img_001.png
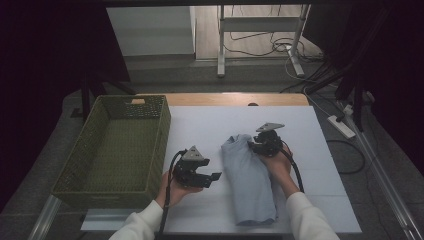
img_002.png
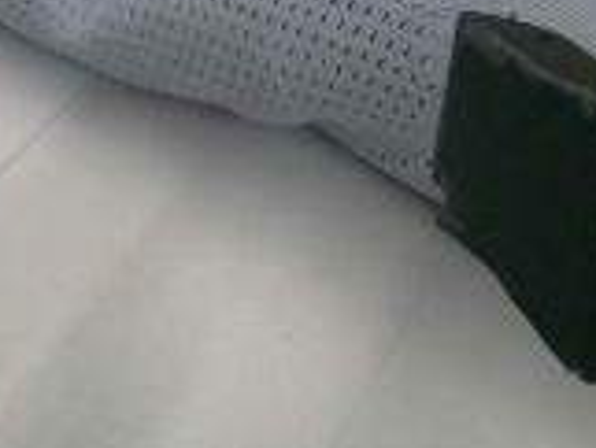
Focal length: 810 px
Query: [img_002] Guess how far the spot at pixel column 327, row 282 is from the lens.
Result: 7.4 inches
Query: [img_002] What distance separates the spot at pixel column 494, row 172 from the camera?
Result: 4.3 inches
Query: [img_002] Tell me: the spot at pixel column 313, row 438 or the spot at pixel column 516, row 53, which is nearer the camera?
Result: the spot at pixel column 516, row 53
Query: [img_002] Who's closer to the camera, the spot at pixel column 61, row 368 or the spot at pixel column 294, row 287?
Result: the spot at pixel column 61, row 368
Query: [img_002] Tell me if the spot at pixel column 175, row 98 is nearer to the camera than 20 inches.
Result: yes
